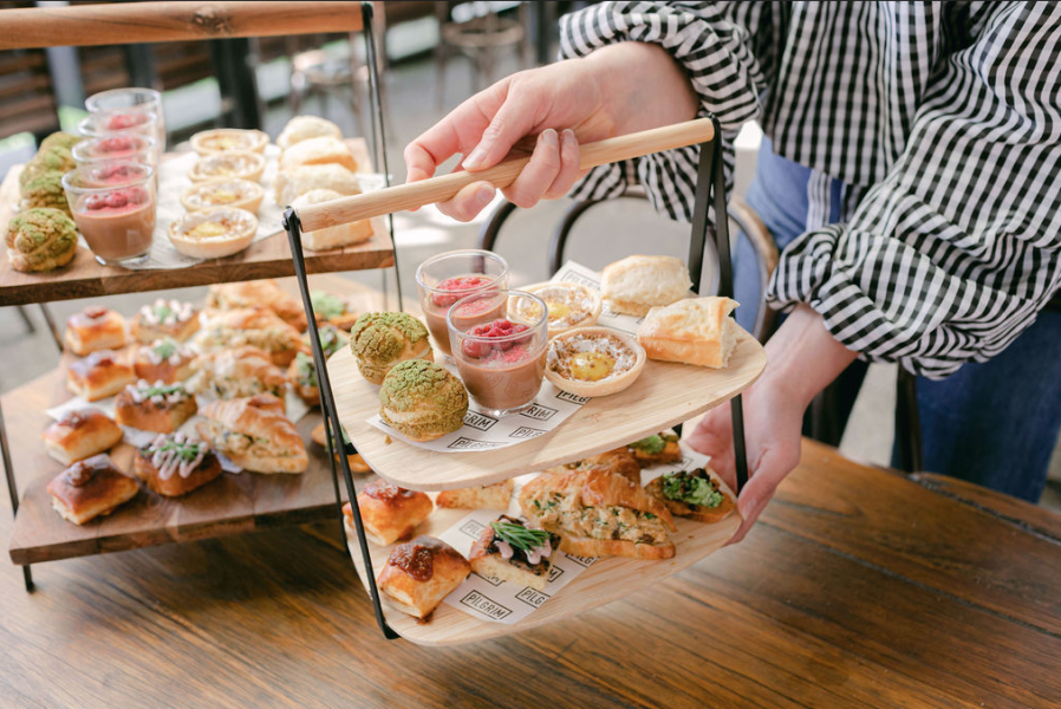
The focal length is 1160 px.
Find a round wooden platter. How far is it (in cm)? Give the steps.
Location: (552, 448)
Edge pixels: (357, 448), (757, 377)
Apparent size = sqrt((757 - 357)^2 + (448 - 377)^2) = 406 px
Actual size ≈ 25.1 cm
Distance from the camera = focal length * actual size / apparent size = 1160 * 25.1 / 406 = 71.7 cm
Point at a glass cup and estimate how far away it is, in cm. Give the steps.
Location: (500, 348)
Edge pixels: (493, 291), (507, 415)
Apparent size = sqrt((507 - 493)^2 + (415 - 291)^2) = 125 px
Actual size ≈ 7.8 cm
Distance from the camera = focal length * actual size / apparent size = 1160 * 7.8 / 125 = 72.4 cm
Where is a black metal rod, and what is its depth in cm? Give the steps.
Location: (330, 409)
Edge pixels: (287, 210), (386, 636)
Apparent size = sqrt((386 - 287)^2 + (636 - 210)^2) = 437 px
Actual size ≈ 26.3 cm
Distance from the camera = focal length * actual size / apparent size = 1160 * 26.3 / 437 = 69.8 cm
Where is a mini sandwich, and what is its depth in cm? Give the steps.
Location: (599, 514)
Edge pixels: (521, 492), (674, 542)
Apparent size = sqrt((674 - 521)^2 + (542 - 492)^2) = 161 px
Actual size ≈ 11.1 cm
Distance from the camera = focal length * actual size / apparent size = 1160 * 11.1 / 161 = 80.0 cm
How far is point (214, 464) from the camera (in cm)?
96.2
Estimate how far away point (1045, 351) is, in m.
1.124
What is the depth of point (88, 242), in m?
0.874
